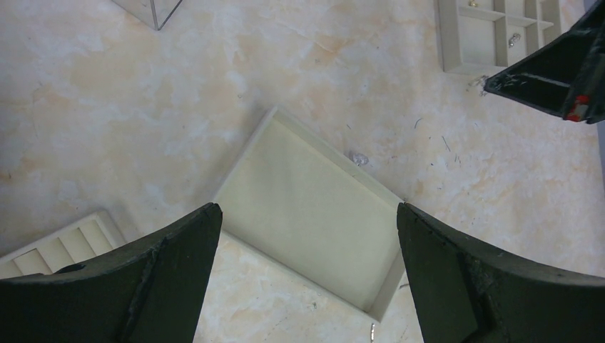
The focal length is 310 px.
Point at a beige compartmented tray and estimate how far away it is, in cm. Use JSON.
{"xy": [309, 210], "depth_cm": 33.7}
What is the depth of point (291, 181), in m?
0.330
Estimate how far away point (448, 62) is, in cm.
41.6
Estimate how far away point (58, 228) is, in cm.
25.4
